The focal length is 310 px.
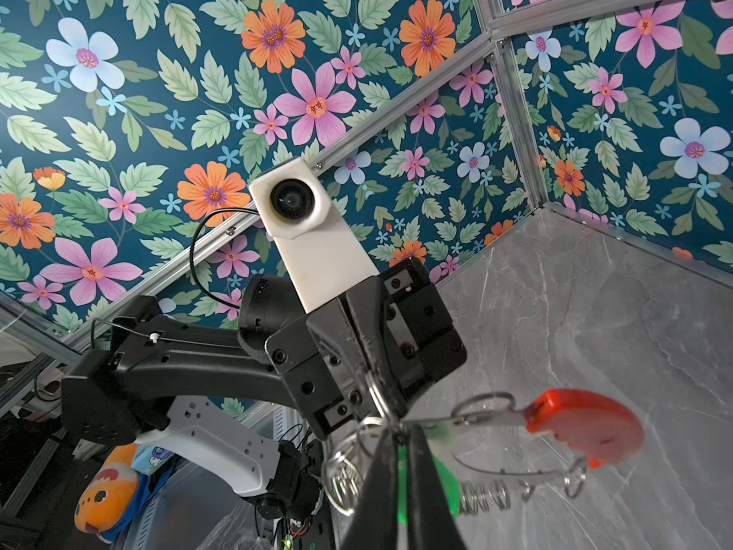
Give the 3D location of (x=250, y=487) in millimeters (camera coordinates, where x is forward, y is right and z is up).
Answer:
(470, -160, -283)

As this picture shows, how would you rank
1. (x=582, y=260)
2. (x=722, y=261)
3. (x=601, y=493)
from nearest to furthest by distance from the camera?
(x=601, y=493), (x=722, y=261), (x=582, y=260)

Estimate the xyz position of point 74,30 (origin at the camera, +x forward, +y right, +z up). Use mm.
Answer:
(499, -425, 338)

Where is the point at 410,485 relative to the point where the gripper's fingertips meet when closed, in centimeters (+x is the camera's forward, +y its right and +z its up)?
(-2.0, 0.1, 0.0)

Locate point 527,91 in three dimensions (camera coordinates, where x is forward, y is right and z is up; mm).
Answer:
(624, 351, 375)

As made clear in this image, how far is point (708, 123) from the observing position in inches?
13.93

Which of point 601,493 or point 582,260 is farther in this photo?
point 582,260

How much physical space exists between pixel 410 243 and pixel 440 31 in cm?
42.5

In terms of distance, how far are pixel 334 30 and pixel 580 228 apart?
62.2 cm

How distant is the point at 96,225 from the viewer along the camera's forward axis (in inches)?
24.20

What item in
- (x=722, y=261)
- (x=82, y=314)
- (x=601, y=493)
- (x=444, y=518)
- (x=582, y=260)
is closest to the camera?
(x=444, y=518)

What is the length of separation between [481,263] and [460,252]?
0.336 feet

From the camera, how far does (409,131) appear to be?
66.0 centimetres

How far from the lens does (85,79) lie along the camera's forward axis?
1.722 feet

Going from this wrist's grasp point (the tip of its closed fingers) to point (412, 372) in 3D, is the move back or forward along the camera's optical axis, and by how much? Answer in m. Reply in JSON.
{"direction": "forward", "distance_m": 0.071}

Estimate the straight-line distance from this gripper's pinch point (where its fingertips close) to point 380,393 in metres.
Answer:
0.015

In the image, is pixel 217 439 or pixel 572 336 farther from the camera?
pixel 572 336

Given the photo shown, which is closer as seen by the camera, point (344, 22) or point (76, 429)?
point (76, 429)

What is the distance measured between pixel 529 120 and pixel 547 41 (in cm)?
17.9

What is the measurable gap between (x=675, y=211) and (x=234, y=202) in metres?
0.802

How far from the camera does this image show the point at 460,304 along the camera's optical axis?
2.264 feet

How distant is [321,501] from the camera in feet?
1.859

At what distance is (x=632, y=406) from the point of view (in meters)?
0.392

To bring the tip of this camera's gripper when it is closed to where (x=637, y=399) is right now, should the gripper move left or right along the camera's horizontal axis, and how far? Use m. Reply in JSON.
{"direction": "right", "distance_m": 0.367}

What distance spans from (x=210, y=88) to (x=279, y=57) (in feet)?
0.421

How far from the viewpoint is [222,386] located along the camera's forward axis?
0.299 metres

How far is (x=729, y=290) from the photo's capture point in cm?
40.3
